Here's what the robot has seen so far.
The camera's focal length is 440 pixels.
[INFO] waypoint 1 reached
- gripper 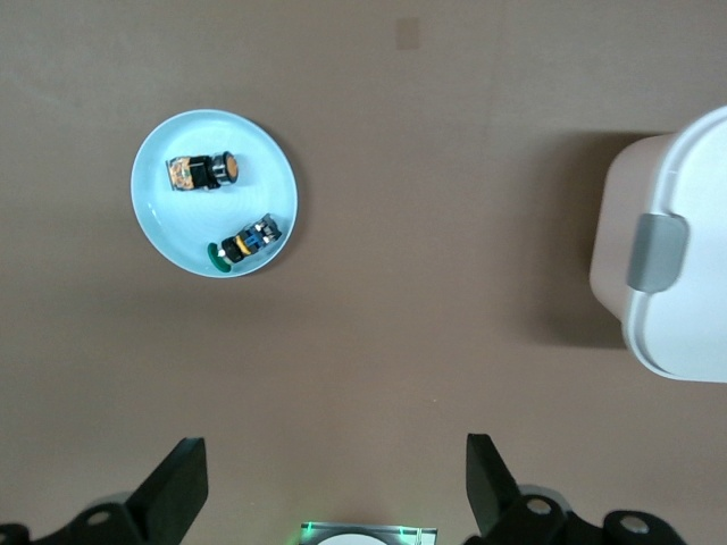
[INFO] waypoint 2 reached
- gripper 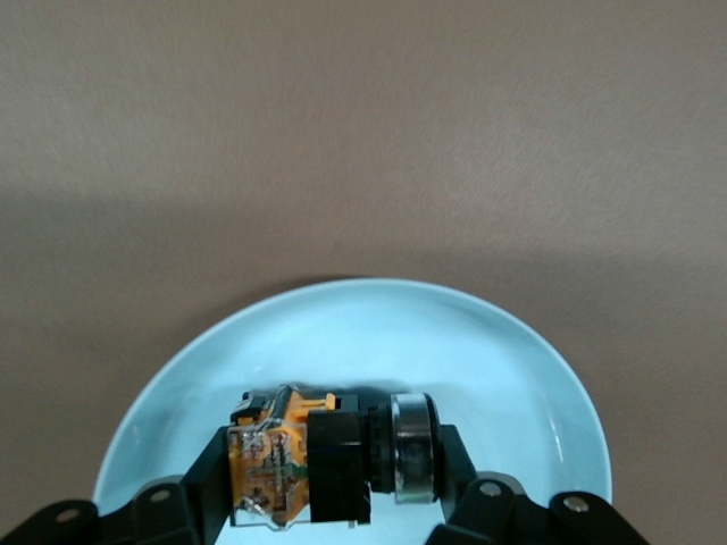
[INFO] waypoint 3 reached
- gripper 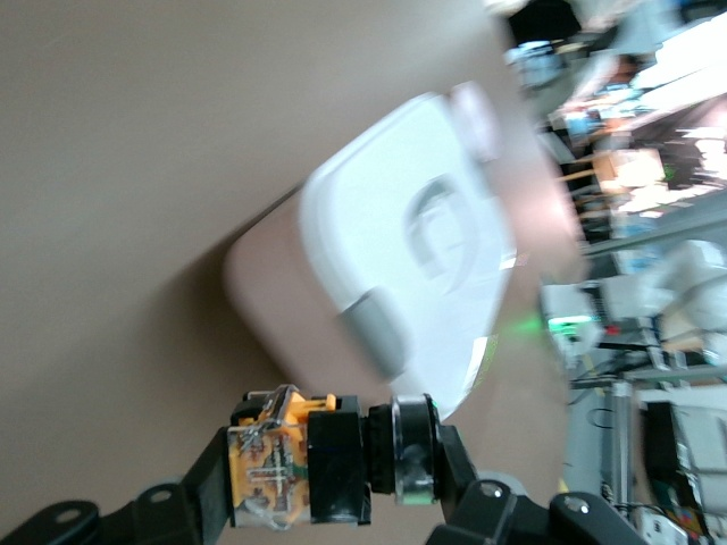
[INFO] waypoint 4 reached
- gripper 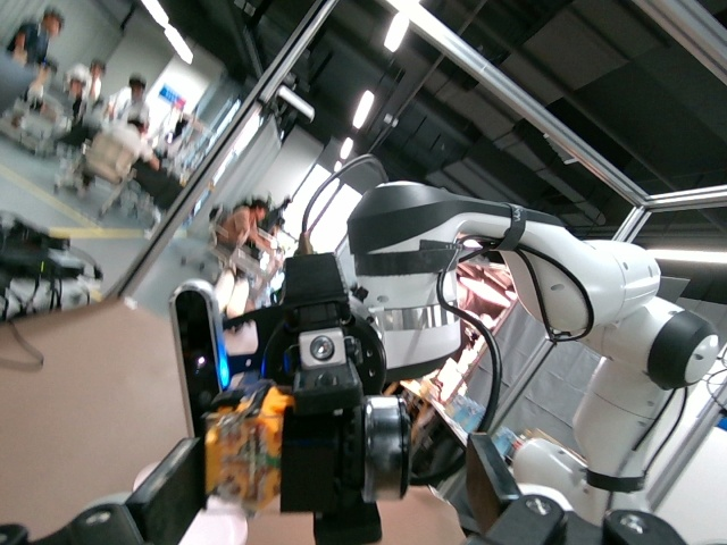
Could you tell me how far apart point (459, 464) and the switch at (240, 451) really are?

From point (459, 464) to the switch at (240, 451) it is 24.5 centimeters.

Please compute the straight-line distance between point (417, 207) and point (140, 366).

From point (417, 207) to point (140, 366) it is 88.9 centimeters.

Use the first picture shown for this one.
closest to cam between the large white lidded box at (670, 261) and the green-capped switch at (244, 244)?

Between the large white lidded box at (670, 261) and the green-capped switch at (244, 244), the one closer to the camera is the large white lidded box.

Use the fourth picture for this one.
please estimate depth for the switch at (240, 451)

The distance from the camera to the switch at (240, 451) comes out to 14.9 centimeters.

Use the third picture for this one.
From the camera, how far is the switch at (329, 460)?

The switch at (329, 460) has a depth from the camera of 13.2 centimeters.

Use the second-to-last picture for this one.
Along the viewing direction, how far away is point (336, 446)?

Point (336, 446) has a depth from the camera of 13.3 centimeters.

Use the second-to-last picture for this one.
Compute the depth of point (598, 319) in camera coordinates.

The estimated depth of point (598, 319) from the camera is 105.0 centimeters.

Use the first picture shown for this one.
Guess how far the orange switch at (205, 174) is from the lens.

Along the camera's viewing axis, the orange switch at (205, 174) is 46.5 centimeters out.

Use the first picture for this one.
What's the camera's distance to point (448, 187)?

Point (448, 187) lies at roughly 49.5 centimeters from the camera.

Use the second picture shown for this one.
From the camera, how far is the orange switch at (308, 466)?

The scene depth at the orange switch at (308, 466) is 12.9 centimeters.

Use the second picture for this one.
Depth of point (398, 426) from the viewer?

The depth of point (398, 426) is 13.5 centimeters.

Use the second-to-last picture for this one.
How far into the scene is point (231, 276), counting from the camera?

The distance from the camera to point (231, 276) comes out to 36.7 centimeters.

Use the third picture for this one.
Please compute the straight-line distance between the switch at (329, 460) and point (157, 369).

Measured point to point, the switch at (329, 460) and point (157, 369) are 26.3 centimeters apart.

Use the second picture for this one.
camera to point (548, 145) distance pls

Point (548, 145) has a depth from the camera of 15.9 centimeters.

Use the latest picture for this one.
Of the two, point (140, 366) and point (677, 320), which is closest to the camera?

Out of point (140, 366) and point (677, 320), closest to the camera is point (677, 320).

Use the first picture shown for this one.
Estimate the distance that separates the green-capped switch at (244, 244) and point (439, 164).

The segment joining the green-capped switch at (244, 244) and point (439, 164) has a length of 23.1 centimeters.

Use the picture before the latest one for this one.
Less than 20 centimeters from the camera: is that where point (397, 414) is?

Yes

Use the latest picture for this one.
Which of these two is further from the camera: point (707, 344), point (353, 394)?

From the camera's viewpoint, the farther of point (707, 344) and point (353, 394) is point (707, 344).

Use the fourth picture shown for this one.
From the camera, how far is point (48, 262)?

The picture puts point (48, 262) at a depth of 109.7 centimeters.

